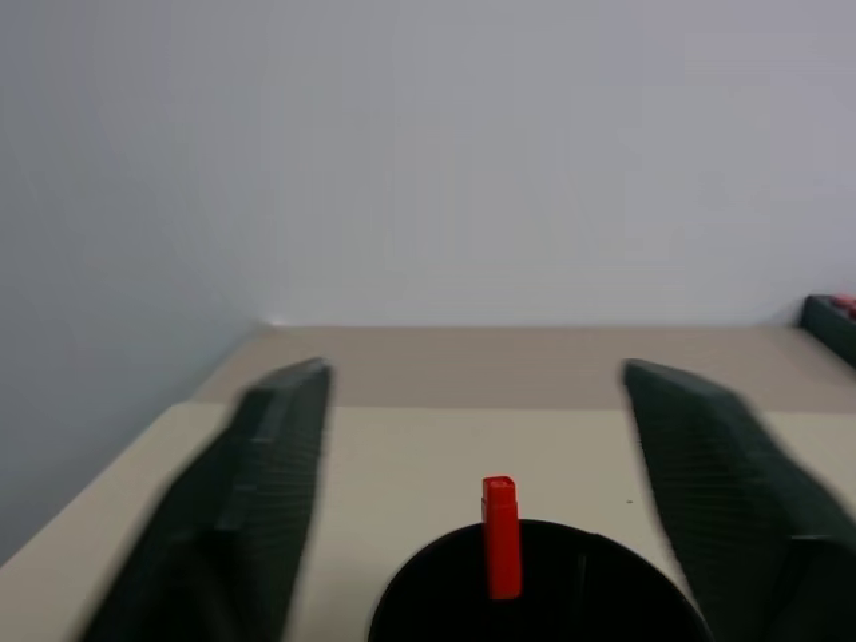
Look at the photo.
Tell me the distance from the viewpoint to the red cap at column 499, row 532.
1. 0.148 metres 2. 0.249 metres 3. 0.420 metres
1. 0.148 metres
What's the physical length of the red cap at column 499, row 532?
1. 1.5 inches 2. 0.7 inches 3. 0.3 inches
1. 1.5 inches
